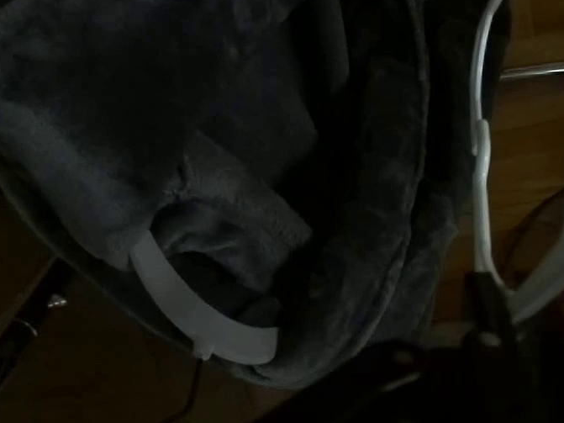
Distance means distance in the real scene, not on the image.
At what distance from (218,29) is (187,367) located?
0.568 m

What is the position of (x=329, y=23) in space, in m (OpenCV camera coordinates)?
(0.050, -0.195, 0.653)

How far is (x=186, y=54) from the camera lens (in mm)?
354

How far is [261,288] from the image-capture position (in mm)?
402

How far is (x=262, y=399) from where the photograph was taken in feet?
3.597

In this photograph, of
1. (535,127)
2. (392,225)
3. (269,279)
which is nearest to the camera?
(269,279)

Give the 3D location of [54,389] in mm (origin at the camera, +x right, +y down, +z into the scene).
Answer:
(-312, 250, 914)

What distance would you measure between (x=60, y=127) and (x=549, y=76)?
89.0 cm

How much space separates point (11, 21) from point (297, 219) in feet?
0.664

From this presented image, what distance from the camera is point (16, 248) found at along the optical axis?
2.527 ft

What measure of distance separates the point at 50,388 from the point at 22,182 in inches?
25.59

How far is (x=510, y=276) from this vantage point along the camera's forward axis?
122.2cm

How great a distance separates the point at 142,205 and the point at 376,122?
30.1 centimetres

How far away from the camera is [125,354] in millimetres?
851

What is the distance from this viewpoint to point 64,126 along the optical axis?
306 millimetres

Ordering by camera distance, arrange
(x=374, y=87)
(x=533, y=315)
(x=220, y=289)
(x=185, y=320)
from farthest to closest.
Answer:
(x=374, y=87) → (x=220, y=289) → (x=185, y=320) → (x=533, y=315)

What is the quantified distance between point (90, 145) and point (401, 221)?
24.5 centimetres

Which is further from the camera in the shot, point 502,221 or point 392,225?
point 502,221

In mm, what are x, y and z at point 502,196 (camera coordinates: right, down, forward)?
(419, -30, 1131)

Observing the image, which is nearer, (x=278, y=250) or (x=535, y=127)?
(x=278, y=250)

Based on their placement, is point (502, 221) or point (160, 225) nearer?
point (160, 225)

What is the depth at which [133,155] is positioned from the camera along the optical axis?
0.319 m

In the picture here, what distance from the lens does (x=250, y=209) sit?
0.394 metres
